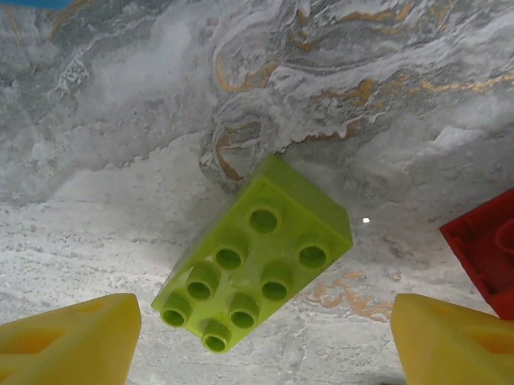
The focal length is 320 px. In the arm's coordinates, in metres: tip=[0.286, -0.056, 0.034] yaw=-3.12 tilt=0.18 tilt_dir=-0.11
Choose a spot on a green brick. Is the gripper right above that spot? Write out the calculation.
Green brick: pixel (257, 269)
Spot straight below the gripper: (266, 307)
Error right in the image ≈ -0.003 m
Error up in the image ≈ 0.013 m
Image right, in the arm's axes = (cos(yaw), sin(yaw)) = (cos(-3.12), sin(-3.12)) = (-1.000, -0.022)
Image up, in the arm's axes = (-sin(yaw), cos(yaw)) = (0.022, -1.000)
Move = error right × image right + error up × image up = -0.003 × (-1.000, -0.022) + 0.013 × (0.022, -1.000) = (0.003, -0.013) m
Goal = tip + move = (0.286, -0.056) + (0.003, -0.013) = (0.289, -0.069) m
Length of the move = √(0.003² + (-0.013)²) = 0.013 m
Lined up (within 0.02 m)? 0.013 < 0.02, so yes
